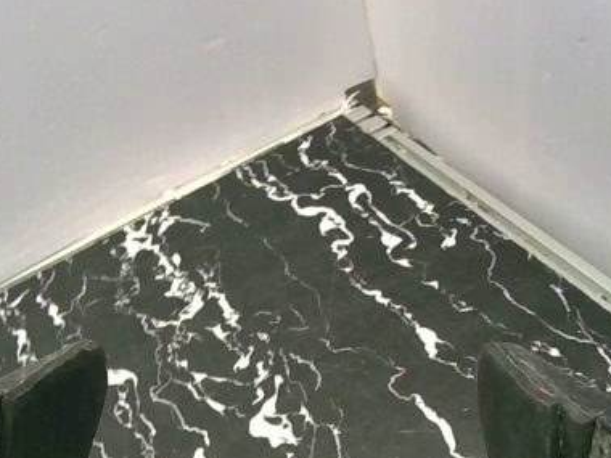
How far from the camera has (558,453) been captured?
9.1cm

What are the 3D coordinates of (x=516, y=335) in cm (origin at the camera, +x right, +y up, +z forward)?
(14.5, -7.3, 42.6)

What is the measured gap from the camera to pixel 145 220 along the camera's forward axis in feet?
2.044

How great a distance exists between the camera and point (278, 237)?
55.9 cm

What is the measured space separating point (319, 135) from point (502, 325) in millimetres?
306

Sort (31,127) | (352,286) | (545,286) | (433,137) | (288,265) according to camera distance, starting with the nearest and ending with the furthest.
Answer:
1. (545,286)
2. (352,286)
3. (288,265)
4. (31,127)
5. (433,137)

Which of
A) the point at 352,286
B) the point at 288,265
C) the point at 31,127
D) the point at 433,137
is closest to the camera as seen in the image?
the point at 352,286

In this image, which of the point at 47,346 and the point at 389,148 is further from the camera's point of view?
the point at 389,148

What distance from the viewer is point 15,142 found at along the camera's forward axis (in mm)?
575

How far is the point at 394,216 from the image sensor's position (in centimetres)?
54.5

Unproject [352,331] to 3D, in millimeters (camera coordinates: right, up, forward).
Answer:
(35, -76, 461)

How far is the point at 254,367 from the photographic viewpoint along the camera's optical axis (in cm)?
45.8

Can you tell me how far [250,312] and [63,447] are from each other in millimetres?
389

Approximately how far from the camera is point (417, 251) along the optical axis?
0.507 metres

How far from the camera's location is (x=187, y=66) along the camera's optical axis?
618 mm

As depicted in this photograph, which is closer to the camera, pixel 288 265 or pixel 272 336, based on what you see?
pixel 272 336

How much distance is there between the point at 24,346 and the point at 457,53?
0.442 metres

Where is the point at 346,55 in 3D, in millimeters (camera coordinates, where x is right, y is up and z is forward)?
(44, 184, 691)

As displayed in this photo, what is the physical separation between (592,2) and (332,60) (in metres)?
0.334

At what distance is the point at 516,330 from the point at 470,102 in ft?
0.738

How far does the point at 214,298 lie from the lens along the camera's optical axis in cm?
52.0

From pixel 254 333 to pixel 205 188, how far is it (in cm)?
20.7

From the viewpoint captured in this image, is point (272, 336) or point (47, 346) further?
point (47, 346)
